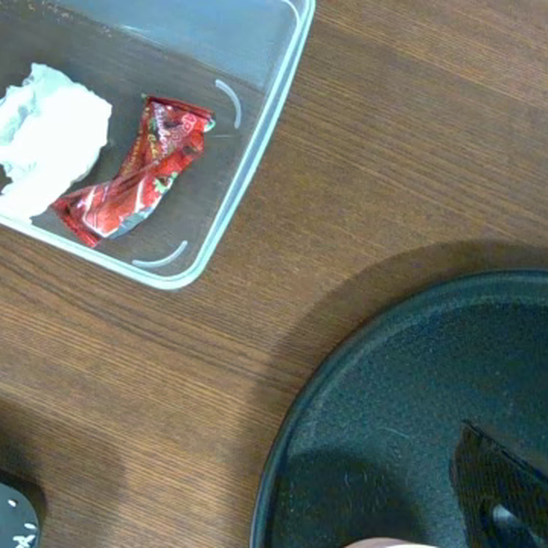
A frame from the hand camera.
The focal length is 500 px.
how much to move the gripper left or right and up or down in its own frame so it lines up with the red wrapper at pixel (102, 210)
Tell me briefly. Go 6.9 cm to the left and 2.4 cm down.
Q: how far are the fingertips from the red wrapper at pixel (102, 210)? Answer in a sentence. The red wrapper is located 22.5 cm from the end effector's fingertips.
